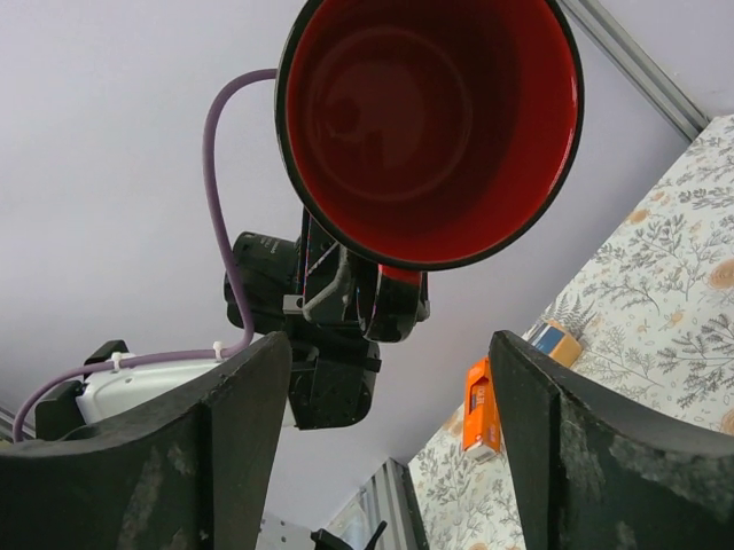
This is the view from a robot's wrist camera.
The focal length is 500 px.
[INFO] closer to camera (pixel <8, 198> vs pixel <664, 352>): pixel <664, 352>
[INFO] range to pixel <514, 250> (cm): 77.6
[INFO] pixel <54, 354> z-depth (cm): 77.8
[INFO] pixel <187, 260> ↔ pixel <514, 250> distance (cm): 50.2
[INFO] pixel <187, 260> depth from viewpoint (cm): 75.7
